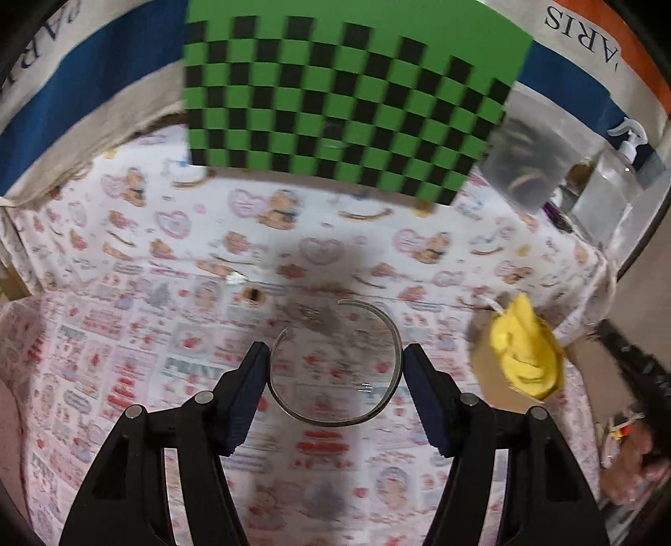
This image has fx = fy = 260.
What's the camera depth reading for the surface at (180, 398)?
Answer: 162 mm
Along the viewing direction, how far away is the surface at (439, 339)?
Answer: 255 mm
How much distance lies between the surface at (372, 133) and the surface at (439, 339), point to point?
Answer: 216 mm
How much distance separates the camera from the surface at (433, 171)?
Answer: 136 mm
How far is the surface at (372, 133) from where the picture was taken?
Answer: 120 mm
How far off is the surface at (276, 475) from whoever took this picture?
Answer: 146 mm
